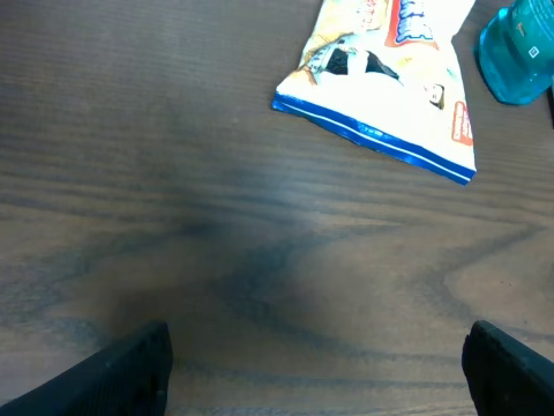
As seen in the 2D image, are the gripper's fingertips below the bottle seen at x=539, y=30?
yes
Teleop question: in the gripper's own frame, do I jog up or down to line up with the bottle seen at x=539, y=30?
up
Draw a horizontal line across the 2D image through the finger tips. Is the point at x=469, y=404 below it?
yes
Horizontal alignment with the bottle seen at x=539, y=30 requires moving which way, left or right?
right
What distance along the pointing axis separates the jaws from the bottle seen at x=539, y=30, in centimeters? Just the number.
21.5
